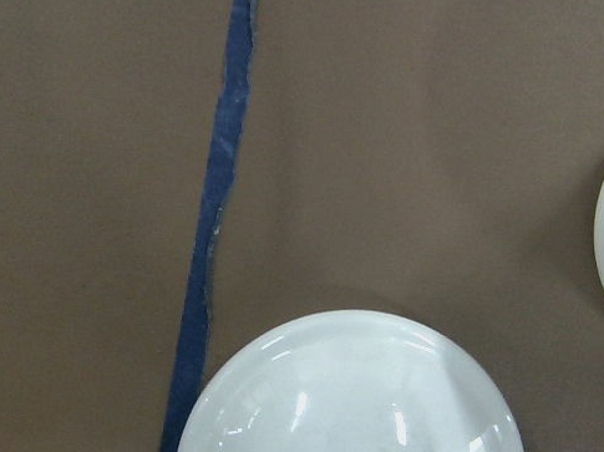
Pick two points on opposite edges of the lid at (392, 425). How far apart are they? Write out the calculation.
Actual span ≈ 9.8 cm
Endpoints: (187, 425), (516, 425)
Apparent span = 516 − 187 = 329 px
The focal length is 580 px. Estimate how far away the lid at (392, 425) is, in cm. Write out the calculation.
Depth = focal length × actual span / apparent span = 580 × 9.8 / 329 = 17.3 cm
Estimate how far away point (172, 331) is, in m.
0.184
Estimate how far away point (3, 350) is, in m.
0.182
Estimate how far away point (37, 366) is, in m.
0.182
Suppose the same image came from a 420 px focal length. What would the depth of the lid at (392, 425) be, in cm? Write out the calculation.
Depth = focal length × actual span / apparent span = 420 × 9.8 / 329 = 12.5 cm
